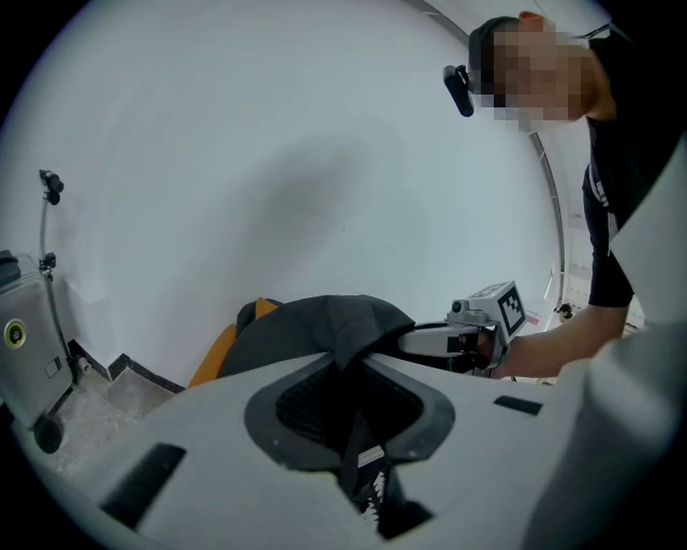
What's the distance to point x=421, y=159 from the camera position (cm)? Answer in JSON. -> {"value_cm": 50.0}
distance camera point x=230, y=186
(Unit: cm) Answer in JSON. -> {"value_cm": 35.0}
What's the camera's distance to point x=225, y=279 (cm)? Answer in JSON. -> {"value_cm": 39.5}
